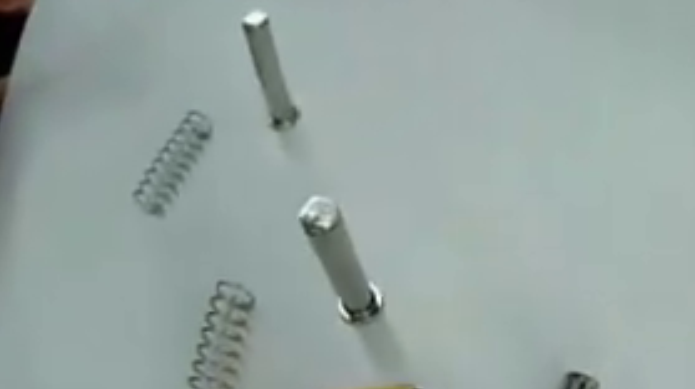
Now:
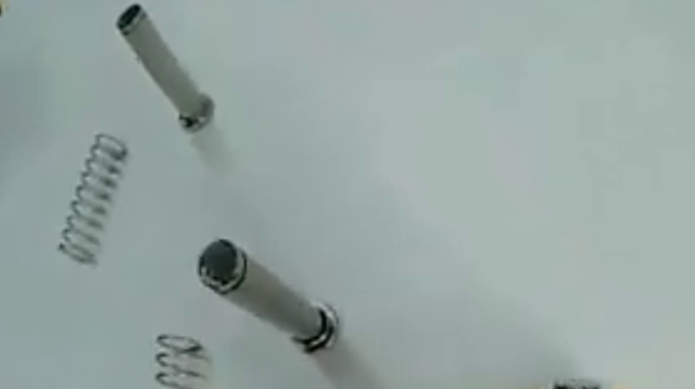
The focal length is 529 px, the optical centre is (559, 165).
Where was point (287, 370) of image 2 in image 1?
[329, 334]
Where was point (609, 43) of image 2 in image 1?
[643, 127]
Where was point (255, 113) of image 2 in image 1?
[337, 127]
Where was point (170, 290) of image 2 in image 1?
[234, 250]
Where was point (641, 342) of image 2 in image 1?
[635, 363]
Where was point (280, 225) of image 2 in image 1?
[346, 220]
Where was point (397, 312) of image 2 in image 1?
[435, 305]
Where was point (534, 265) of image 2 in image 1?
[556, 288]
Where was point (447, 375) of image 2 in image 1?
[468, 361]
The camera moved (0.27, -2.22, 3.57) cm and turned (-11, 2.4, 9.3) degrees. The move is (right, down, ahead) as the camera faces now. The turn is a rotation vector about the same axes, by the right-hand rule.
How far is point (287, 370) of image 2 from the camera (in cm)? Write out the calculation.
Match in image 1: (329, 334)
Lens distortion: too large to triangulate
Estimated depth ≈ 13.6 cm
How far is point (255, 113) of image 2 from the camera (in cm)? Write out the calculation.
Match in image 1: (337, 127)
Lens distortion: too large to triangulate
Estimated depth ≈ 18.1 cm
